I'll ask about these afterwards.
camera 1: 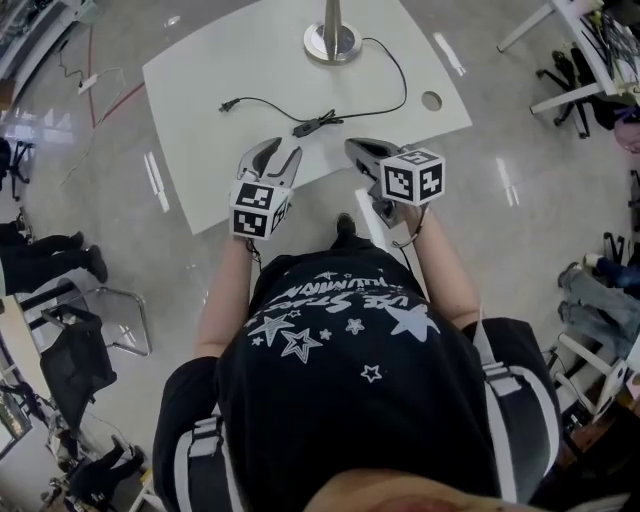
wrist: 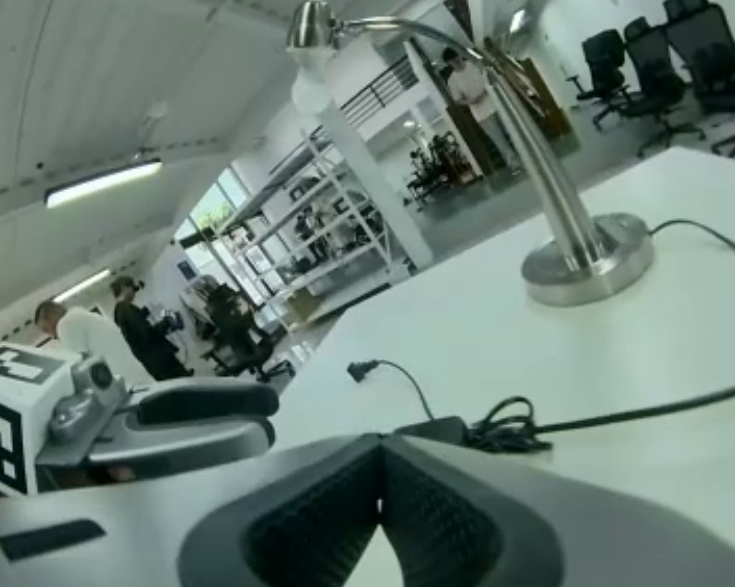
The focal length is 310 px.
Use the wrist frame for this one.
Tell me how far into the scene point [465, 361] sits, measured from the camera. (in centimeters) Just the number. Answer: 33.3
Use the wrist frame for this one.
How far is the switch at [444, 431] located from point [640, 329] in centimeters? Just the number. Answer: 17.9
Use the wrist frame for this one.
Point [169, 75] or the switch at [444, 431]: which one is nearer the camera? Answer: switch at [444, 431]
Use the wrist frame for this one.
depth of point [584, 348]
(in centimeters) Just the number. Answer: 23.5
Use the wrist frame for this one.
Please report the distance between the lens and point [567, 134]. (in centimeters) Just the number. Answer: 401.5
